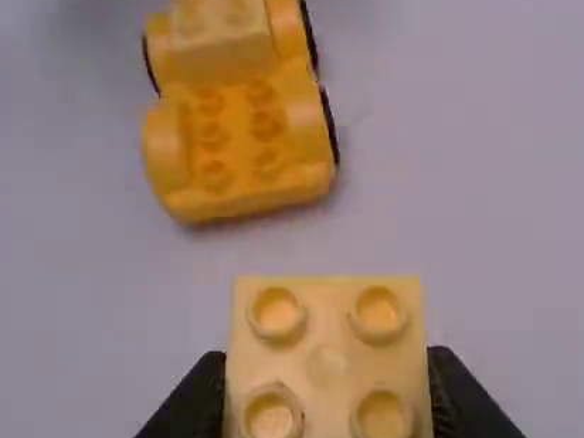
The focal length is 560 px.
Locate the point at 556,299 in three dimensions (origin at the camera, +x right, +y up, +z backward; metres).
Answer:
(0.074, -0.023, -0.153)

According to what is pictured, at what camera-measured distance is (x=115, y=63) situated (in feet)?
0.778

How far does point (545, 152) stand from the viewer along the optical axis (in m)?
0.178

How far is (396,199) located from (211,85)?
0.072 meters

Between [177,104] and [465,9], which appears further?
[465,9]

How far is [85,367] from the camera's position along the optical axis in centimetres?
16.9

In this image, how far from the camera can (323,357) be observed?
0.292 feet

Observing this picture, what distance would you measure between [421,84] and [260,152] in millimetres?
73

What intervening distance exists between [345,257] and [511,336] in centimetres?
5.3

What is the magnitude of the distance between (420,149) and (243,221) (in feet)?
0.212

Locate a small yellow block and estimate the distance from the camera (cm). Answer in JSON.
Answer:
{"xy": [328, 365], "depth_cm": 8.8}

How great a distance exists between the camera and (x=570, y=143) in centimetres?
17.8

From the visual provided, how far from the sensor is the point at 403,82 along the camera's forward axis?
8.03 inches

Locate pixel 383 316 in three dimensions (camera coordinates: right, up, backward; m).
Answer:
(0.015, -0.016, -0.093)

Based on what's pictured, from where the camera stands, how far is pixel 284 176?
166 millimetres

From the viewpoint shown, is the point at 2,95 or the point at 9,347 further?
the point at 2,95

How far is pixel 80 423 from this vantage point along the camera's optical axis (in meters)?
0.161
